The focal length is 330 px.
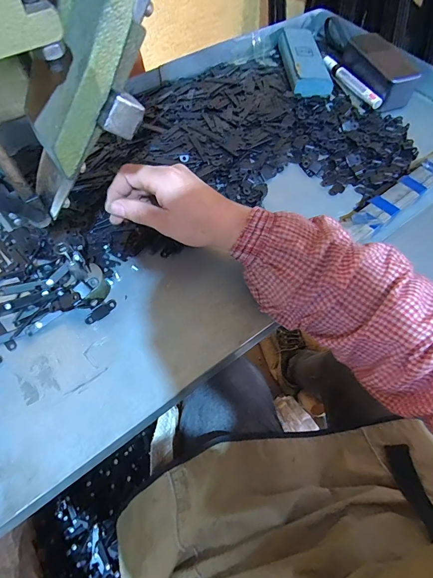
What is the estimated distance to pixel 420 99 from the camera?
1.683ft

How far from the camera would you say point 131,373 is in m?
0.308

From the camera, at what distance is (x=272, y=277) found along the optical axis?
0.295 meters

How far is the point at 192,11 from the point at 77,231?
123.5 cm

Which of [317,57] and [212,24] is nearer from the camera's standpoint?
[317,57]

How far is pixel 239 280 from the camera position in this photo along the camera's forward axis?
1.148 feet

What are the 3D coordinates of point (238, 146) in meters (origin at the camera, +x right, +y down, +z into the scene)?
(0.029, -0.191, 0.440)

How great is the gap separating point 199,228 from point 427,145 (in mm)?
455

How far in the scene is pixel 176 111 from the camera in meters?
0.467

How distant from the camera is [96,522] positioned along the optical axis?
0.509 meters

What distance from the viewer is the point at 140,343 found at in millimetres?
321

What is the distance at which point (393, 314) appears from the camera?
281 millimetres

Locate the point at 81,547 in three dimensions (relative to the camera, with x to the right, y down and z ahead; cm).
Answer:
(-21.0, 40.1, 50.8)

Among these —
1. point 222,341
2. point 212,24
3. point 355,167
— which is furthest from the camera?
point 212,24

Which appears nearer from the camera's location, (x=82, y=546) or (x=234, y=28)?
(x=82, y=546)

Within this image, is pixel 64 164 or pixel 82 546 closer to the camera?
pixel 64 164

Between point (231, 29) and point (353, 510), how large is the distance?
1.547 m

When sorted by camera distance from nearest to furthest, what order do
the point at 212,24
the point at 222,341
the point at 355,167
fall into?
1. the point at 222,341
2. the point at 355,167
3. the point at 212,24

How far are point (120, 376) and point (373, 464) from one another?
406mm

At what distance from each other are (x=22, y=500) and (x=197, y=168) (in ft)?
1.251

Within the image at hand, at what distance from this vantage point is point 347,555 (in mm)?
339

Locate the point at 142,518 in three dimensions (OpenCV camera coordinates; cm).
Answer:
(-9.9, 30.8, 43.9)

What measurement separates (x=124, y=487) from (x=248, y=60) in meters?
0.751
